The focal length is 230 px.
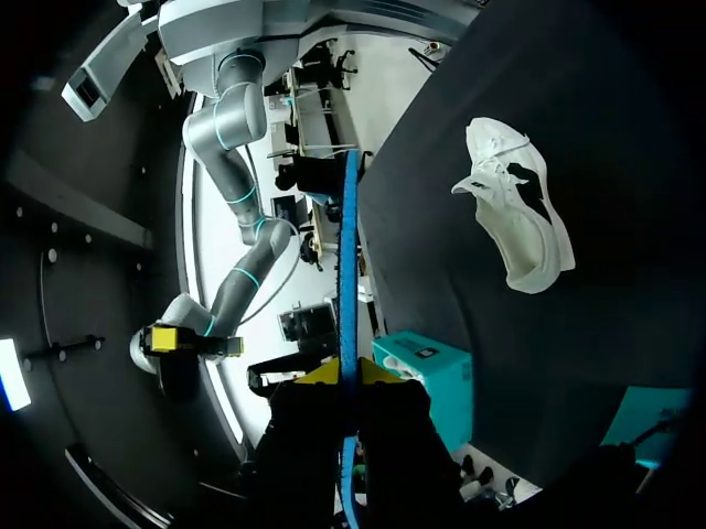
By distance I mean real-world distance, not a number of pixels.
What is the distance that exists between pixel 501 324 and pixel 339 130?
3841 millimetres

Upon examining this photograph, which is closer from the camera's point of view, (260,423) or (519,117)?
(519,117)

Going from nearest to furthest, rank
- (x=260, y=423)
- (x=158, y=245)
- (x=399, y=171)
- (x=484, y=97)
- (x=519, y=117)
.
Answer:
1. (x=519, y=117)
2. (x=484, y=97)
3. (x=399, y=171)
4. (x=158, y=245)
5. (x=260, y=423)

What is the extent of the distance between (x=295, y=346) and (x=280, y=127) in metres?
3.448

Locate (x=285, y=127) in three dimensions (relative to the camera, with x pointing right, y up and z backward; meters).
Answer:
(-0.941, 2.035, -2.777)

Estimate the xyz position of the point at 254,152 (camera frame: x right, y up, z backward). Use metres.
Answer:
(-1.566, 1.898, -3.190)

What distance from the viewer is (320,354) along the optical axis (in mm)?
2352

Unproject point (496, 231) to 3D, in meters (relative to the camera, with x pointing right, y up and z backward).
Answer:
(0.203, 0.053, -0.277)

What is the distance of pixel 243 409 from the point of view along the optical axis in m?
2.829

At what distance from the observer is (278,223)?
0.595 meters

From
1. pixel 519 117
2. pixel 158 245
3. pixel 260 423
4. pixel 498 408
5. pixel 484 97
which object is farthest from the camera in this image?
pixel 260 423

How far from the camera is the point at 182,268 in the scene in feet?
8.145

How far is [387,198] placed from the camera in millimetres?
773

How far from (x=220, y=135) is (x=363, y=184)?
0.694m

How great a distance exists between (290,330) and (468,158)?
9.075 feet

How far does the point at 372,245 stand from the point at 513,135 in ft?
2.587

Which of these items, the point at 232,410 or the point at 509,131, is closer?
the point at 509,131

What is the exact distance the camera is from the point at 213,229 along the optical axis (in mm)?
2957

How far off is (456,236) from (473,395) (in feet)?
1.336

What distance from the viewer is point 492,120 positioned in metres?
0.260

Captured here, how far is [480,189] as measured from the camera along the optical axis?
23.0 centimetres

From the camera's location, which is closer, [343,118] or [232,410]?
[232,410]

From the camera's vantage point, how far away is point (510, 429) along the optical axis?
0.343 m
